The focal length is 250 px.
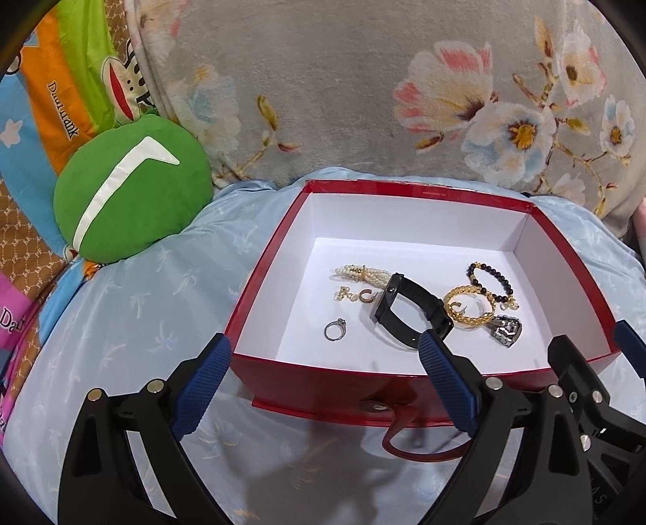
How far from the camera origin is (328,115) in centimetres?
37.0

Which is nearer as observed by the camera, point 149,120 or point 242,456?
point 242,456

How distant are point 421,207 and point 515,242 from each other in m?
0.17

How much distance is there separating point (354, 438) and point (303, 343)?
0.337 feet

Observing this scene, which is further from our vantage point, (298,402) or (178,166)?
(178,166)

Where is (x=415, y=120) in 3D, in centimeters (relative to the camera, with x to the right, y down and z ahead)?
(15.7, -24.0, 35.1)

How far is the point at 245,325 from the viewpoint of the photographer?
158mm

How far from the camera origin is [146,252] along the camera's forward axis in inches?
14.53

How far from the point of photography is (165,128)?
38.5 centimetres

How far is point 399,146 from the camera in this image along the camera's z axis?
15.67 inches

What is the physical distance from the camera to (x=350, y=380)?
0.12m

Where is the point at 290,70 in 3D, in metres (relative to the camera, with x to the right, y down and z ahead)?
(-0.052, -0.308, 0.310)

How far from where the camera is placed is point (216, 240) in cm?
35.5

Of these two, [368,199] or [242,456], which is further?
[368,199]

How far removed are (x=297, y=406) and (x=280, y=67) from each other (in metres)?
0.45

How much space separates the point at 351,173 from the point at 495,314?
1.081 feet

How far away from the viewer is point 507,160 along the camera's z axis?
0.36 meters

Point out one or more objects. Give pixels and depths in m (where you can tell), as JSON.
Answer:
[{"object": "silver ring", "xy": [334, 329]}, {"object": "red box", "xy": [403, 187], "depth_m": 0.286}, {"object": "green cushion", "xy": [129, 194], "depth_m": 0.339}, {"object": "pearl bracelet", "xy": [363, 275]}]
